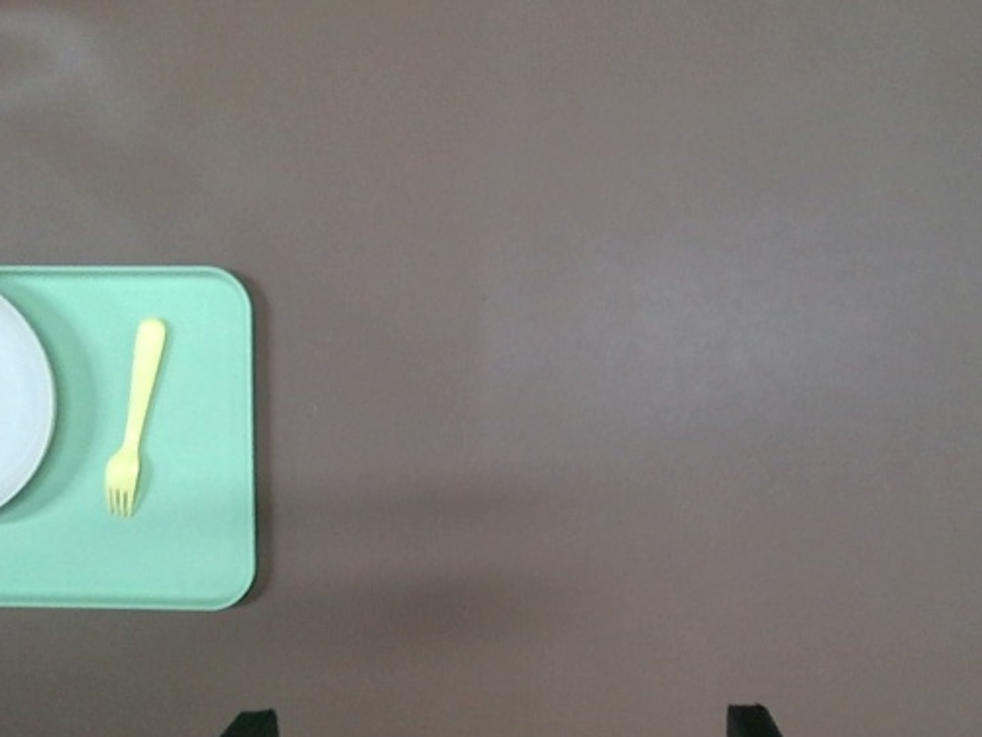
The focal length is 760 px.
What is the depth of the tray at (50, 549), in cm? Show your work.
Physical size ~ 26.6 cm
Edge pixels: (88, 268), (88, 606)
Size in pixels = 606 - 268 = 338 px
Distance from the camera = focal length * physical size / size in pixels = 760 * 26.6 / 338 = 59.8 cm
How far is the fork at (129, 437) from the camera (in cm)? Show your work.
Physical size ~ 15.7 cm
Edge pixels: (115, 516), (151, 319)
Size in pixels = sqrt((151 - 115)**2 + (516 - 319)**2) = 200 px
Distance from the camera = focal length * physical size / size in pixels = 760 * 15.7 / 200 = 59.7 cm
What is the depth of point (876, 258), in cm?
56.9
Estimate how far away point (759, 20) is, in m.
0.562
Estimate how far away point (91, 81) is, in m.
0.580
